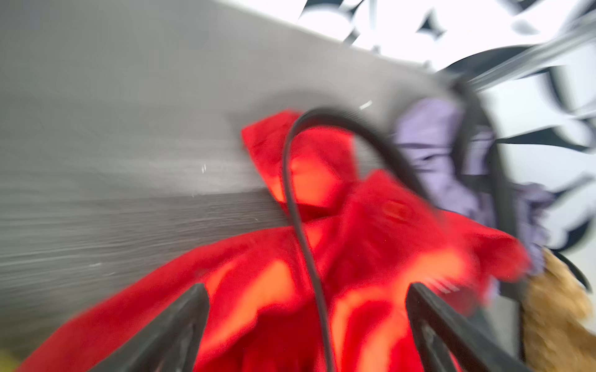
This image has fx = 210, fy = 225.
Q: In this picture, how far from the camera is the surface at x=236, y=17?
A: 0.308 meters
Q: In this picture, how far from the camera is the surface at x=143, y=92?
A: 0.232 meters
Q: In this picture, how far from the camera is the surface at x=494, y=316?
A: 0.422 meters
